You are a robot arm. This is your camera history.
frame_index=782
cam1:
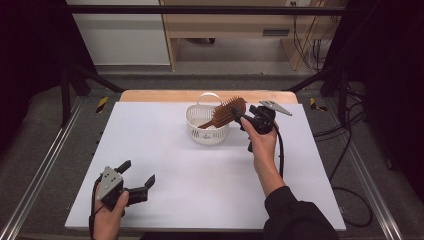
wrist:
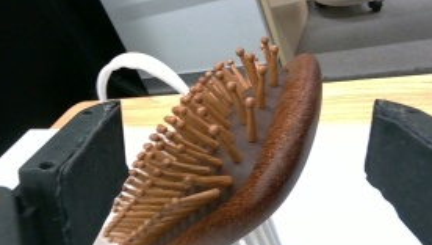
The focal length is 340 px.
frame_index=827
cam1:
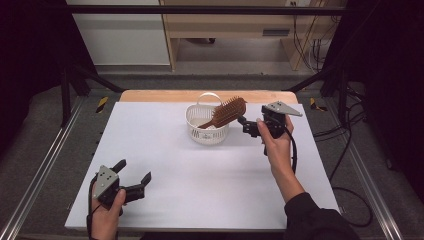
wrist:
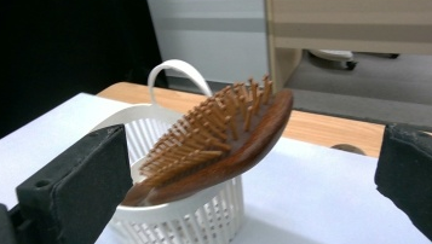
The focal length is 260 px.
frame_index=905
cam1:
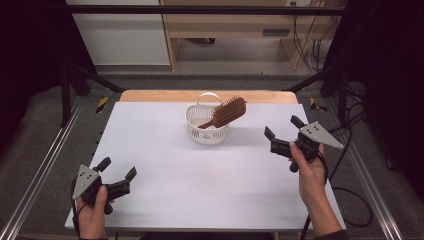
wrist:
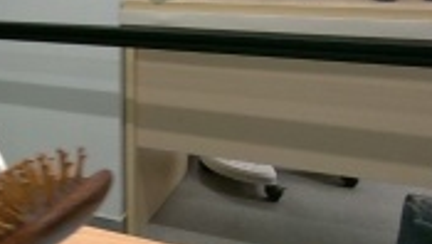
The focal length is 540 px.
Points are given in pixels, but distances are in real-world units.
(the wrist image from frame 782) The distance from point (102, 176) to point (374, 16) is 71.5 inches.
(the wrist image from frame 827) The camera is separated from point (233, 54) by 60.2 inches.
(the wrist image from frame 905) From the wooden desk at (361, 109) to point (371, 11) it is 9.1 inches.
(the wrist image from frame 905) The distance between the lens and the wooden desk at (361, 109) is 55.2 inches.
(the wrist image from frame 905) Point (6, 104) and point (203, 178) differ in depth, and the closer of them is point (6, 104).
